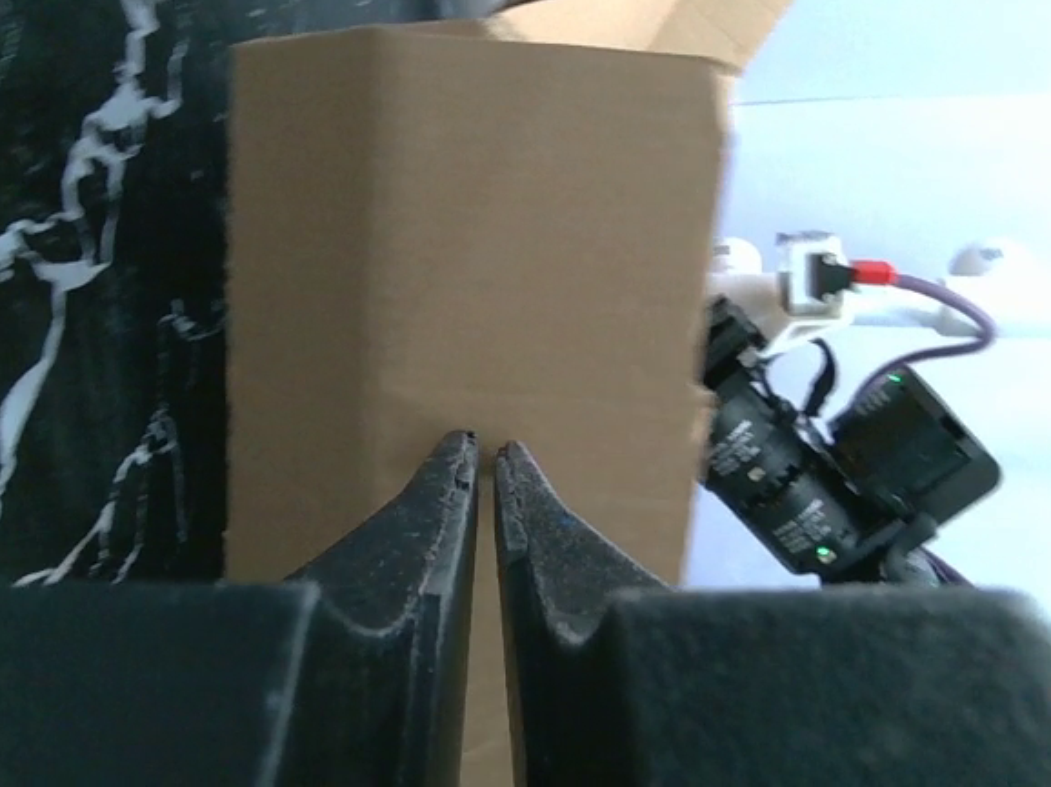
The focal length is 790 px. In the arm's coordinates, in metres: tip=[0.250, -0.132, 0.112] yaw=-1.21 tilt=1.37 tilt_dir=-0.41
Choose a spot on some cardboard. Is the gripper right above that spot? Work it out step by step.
Cardboard: pixel (479, 160)
Where the gripper would land: (353, 445)
Gap right in the image ≈ -0.006 m (measured parallel to the ground, though from here the point appears right of the landing spot)
Gap up in the image ≈ 0.053 m
Image right, in the arm's axes = (cos(yaw), sin(yaw)) = (cos(-1.21), sin(-1.21)) = (0.353, -0.936)
Image up, in the arm's axes = (-sin(yaw), cos(yaw)) = (0.936, 0.353)
Move = gap right × image right + gap up × image up = -0.006 × (0.353, -0.936) + 0.053 × (0.936, 0.353) = (0.047, 0.024) m
Target = tip + move = (0.250, -0.132) + (0.047, 0.024) = (0.297, -0.108) m
Length of the move = √(0.047² + 0.024²) = 0.053 m
Lined up (within 0.02 m)? 0.053 ≥ 0.02, so no
